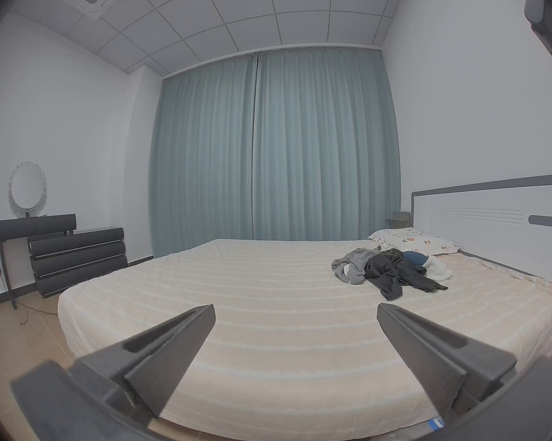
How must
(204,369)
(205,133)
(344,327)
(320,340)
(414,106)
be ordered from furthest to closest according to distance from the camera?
1. (205,133)
2. (414,106)
3. (344,327)
4. (320,340)
5. (204,369)

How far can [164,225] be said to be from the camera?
2302mm

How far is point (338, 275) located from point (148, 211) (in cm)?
271.0

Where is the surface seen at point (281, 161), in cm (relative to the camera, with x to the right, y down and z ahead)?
(5.2, -66.5, 192.2)

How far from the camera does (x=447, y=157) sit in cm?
88.5

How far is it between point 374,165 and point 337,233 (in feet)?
2.906

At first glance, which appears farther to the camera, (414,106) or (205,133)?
(205,133)

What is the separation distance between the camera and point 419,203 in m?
1.274

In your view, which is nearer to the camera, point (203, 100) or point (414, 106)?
point (414, 106)

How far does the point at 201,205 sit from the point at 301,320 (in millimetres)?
2037

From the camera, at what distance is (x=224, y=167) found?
6.747 ft

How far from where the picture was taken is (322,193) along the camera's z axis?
6.116 ft

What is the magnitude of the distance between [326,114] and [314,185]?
85.4 cm

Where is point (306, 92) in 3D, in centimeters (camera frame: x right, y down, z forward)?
(33.7, -153.4, 180.4)

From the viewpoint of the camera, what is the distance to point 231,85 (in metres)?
1.971

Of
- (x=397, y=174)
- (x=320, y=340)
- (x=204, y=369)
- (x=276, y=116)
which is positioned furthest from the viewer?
(x=276, y=116)

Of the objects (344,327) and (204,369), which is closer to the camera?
(204,369)

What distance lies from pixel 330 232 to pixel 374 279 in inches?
50.25

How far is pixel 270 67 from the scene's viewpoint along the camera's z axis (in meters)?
1.859

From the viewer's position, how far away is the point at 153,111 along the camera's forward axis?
7.098 ft

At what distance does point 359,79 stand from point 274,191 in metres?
1.759

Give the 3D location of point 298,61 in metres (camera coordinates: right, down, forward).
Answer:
(0.237, -2.049, 1.786)

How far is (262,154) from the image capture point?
1.957 meters
